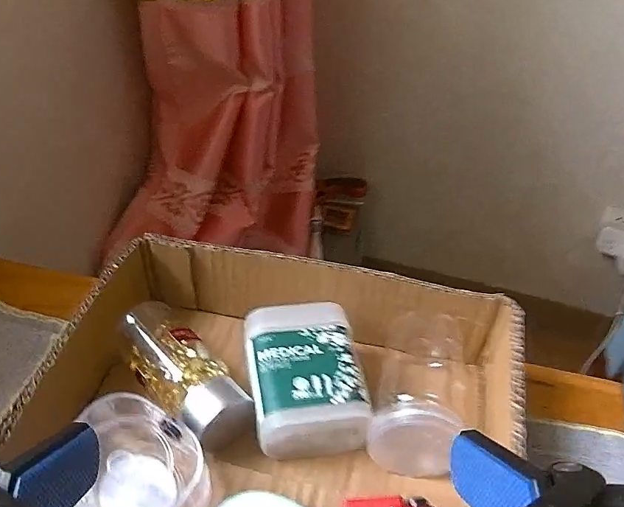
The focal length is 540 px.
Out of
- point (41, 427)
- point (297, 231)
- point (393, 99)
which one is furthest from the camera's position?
point (393, 99)

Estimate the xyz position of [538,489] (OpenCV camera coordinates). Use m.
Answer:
(0.042, 0.042, 0.088)

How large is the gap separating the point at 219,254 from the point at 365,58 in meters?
0.71

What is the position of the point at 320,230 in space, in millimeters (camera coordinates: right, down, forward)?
(16, -42, 994)

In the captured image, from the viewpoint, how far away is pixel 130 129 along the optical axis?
2.558 ft

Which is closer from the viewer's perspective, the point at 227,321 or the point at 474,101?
the point at 227,321

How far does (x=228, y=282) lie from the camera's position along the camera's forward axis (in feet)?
1.19

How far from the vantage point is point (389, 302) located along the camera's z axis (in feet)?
1.13

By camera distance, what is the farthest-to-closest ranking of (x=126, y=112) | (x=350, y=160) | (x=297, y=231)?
(x=350, y=160), (x=297, y=231), (x=126, y=112)

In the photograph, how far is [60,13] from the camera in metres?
0.55

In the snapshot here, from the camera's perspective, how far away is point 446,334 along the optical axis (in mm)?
344

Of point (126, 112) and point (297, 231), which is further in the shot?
point (297, 231)

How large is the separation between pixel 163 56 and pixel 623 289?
3.296 ft

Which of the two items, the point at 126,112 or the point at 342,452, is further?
the point at 126,112

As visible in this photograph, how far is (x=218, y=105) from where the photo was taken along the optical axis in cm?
72.4

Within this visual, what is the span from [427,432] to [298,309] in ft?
0.36

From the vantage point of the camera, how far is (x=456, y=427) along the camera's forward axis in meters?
0.27

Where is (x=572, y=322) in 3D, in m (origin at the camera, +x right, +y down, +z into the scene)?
(0.596, 0.145, 1.145)

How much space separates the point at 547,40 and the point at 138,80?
2.233 feet

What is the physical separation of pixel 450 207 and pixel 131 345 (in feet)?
2.89

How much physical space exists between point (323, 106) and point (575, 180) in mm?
507

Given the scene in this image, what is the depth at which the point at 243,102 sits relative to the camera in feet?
2.36

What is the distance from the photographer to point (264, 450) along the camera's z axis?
0.29m
